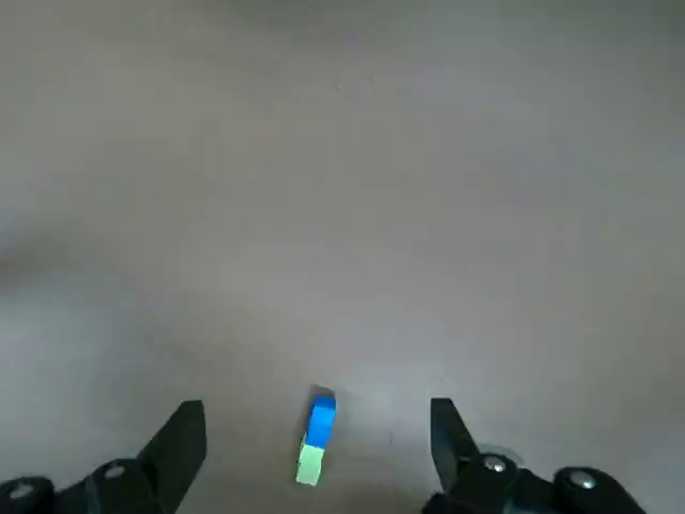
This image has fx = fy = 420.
In this image, the depth of the green cube seen at (308, 464) is roughly 38 centimetres.
In this image, the depth of the blue cube seen at (319, 416) is roughly 37 centimetres.
In this image, the depth of pixel (171, 345) is roughly 37 centimetres.
In this image, the depth of pixel (380, 131) is roughly 34 centimetres.
In this image, the depth of pixel (649, 431) is roughly 40 centimetres.
In this image, the depth of pixel (27, 362) is roughly 37 centimetres.
